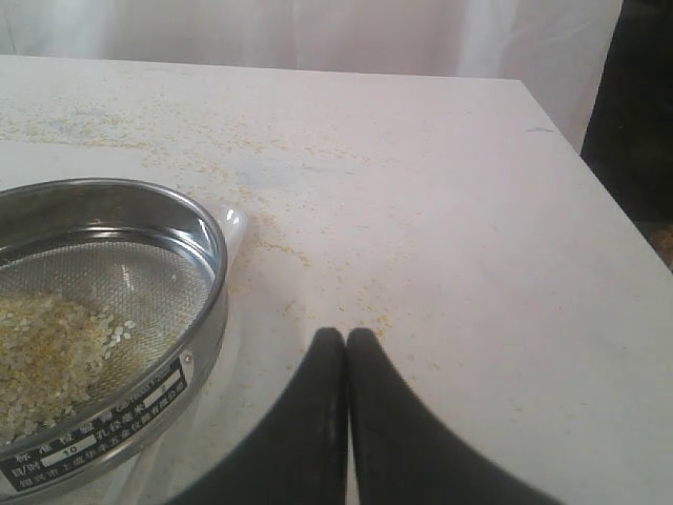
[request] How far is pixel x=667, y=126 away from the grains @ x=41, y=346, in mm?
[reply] 1192
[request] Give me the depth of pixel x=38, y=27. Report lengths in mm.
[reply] 707
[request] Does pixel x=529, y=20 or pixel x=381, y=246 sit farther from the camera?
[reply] pixel x=529, y=20
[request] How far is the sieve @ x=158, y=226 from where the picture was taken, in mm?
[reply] 370
